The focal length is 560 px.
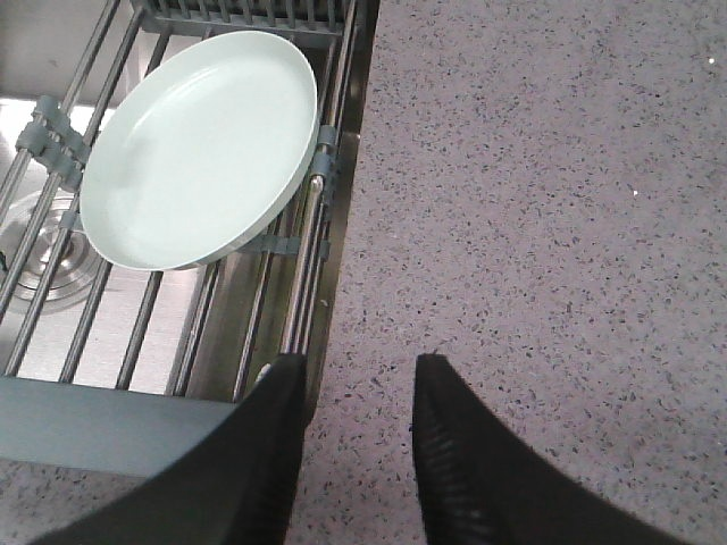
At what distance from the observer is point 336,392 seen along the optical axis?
28.4cm

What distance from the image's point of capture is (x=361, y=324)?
297mm

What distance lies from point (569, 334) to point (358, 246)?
0.120 m

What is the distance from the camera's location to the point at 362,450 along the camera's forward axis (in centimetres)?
27.2

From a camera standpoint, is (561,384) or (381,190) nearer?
(561,384)

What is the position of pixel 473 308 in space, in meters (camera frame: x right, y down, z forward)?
(0.057, 0.028, 0.296)

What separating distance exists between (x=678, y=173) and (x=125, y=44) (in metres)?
0.398

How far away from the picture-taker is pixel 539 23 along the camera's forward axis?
0.376 meters

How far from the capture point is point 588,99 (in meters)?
0.348

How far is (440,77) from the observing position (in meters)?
0.360

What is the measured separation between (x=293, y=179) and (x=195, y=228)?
0.270 feet

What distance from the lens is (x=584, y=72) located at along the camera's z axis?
0.358 metres

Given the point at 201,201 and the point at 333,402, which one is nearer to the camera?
the point at 333,402

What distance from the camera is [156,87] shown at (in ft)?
1.352

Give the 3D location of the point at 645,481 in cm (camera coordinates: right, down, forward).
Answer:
(12.7, 10.3, 25.7)

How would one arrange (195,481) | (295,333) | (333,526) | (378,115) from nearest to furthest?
(195,481)
(333,526)
(295,333)
(378,115)

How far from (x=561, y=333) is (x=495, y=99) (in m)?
0.153

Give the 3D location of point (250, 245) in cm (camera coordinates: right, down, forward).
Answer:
(-7.5, -0.6, 36.9)

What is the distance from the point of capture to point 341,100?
379mm

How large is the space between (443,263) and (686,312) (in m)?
0.125

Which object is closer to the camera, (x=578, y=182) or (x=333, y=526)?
(x=333, y=526)

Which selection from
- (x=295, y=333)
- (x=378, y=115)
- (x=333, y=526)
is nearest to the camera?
(x=333, y=526)
